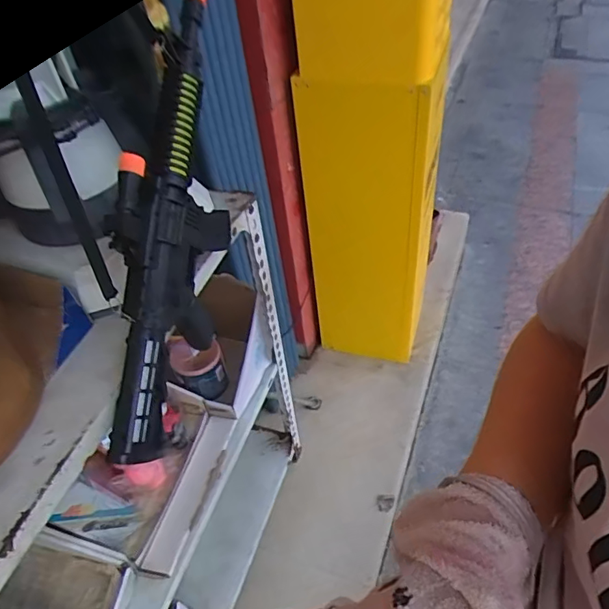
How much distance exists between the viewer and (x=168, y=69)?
1.727ft

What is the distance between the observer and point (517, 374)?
1.123 ft

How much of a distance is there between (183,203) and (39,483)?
0.951ft

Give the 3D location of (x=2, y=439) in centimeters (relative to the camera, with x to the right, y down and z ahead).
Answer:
(-26.1, 11.7, 44.5)

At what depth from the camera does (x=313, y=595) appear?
0.995m

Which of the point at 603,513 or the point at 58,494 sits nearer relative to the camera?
the point at 603,513

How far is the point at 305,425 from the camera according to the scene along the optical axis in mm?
1277

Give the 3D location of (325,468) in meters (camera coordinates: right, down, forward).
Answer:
(0.049, 0.385, 1.182)

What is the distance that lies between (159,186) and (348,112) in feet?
2.552

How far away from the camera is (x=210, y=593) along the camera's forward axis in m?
0.952

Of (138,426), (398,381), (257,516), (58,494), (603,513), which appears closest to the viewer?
(603,513)

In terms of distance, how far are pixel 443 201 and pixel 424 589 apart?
218.6cm

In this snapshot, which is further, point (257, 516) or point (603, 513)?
point (257, 516)

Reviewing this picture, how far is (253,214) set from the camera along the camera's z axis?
710mm

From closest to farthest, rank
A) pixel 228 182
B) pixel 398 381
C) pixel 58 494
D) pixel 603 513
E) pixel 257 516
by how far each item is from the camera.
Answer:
pixel 603 513 → pixel 58 494 → pixel 228 182 → pixel 257 516 → pixel 398 381

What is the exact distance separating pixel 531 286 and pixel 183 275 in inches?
64.24

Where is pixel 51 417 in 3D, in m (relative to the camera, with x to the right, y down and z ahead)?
(-0.235, 0.105, 0.476)

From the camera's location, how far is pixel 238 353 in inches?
38.47

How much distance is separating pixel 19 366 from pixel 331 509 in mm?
837

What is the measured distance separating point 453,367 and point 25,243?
1.305 metres

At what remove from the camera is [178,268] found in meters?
0.524

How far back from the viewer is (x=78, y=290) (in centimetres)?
55.6

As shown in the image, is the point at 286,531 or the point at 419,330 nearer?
the point at 286,531
